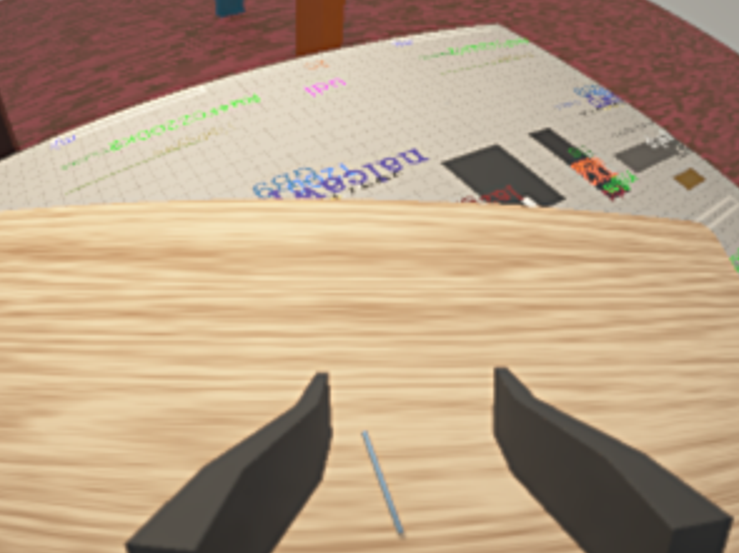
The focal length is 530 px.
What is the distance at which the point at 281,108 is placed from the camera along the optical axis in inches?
16.41

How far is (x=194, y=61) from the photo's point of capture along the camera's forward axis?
84.83 inches

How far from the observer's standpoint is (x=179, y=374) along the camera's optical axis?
0.249 m

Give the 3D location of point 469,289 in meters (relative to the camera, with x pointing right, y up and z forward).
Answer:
(0.057, -0.007, 0.300)

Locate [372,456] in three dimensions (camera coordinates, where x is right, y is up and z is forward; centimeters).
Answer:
(0.1, -8.0, 22.6)

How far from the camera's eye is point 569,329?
0.286m

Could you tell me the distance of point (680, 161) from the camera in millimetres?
431

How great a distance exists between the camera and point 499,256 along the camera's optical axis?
320 mm

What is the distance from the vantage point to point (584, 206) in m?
0.365

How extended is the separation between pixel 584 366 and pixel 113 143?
14.49 inches

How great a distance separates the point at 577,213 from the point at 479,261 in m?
0.097

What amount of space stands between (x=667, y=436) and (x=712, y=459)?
0.032m

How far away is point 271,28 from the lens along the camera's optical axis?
2419mm

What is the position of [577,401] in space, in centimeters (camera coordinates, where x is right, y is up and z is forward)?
(10.7, -6.4, 25.5)

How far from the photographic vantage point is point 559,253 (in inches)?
12.85

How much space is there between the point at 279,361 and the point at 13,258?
0.642ft
